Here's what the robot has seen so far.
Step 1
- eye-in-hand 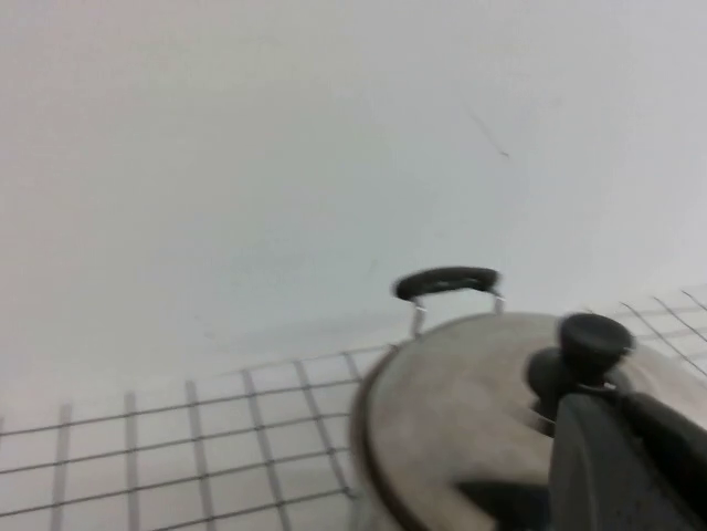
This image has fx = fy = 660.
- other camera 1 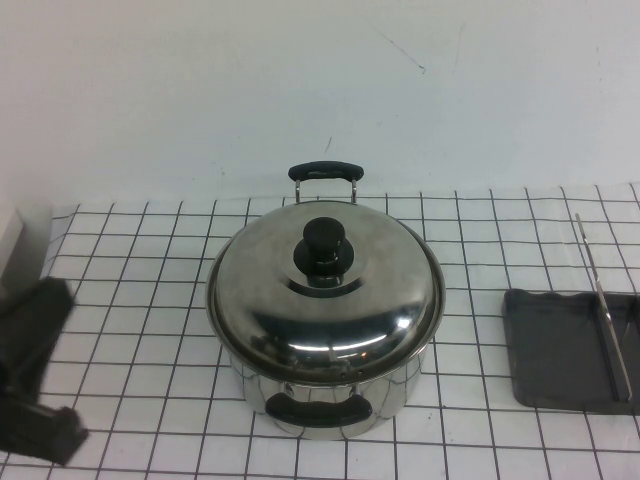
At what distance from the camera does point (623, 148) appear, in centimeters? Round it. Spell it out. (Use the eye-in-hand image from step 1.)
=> Sixty-four centimetres.
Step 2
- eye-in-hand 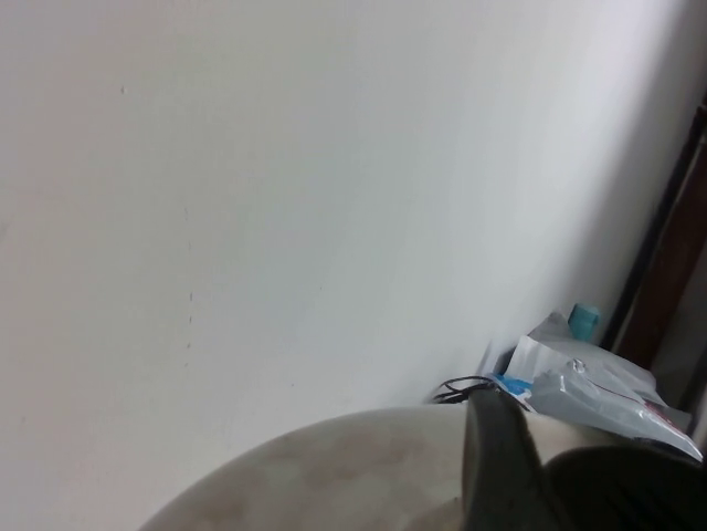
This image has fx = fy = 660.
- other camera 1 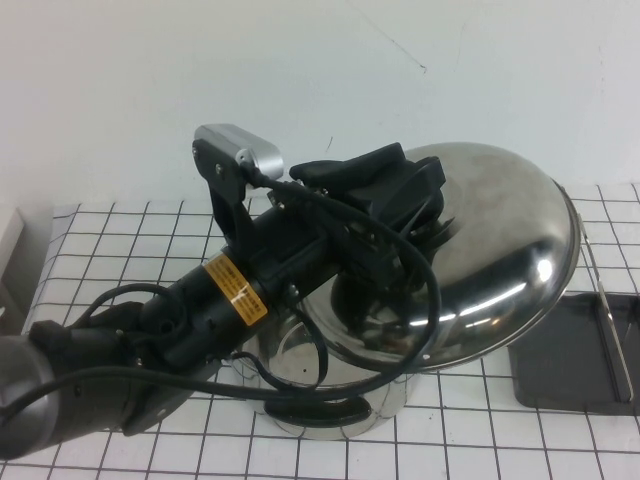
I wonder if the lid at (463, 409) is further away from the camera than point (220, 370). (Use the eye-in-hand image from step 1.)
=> No.
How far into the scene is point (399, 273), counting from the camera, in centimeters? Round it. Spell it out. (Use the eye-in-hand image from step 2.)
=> Seventy-one centimetres.
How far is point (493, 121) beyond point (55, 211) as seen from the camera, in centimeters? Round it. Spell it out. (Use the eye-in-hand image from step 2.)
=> Thirty-six centimetres.
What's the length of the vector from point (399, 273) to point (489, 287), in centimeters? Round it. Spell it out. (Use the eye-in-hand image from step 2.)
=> Twenty-eight centimetres.
